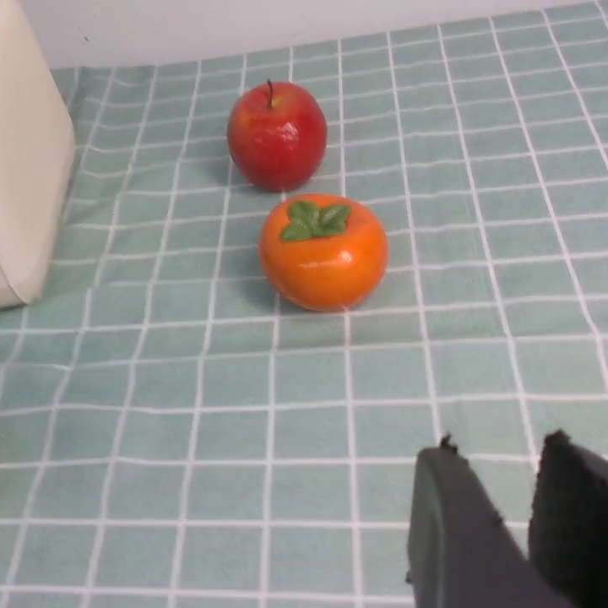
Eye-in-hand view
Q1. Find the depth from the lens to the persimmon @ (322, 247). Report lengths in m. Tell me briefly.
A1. The persimmon @ (322, 247) sits about 0.484 m away.

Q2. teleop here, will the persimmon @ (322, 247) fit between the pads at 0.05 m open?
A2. No.

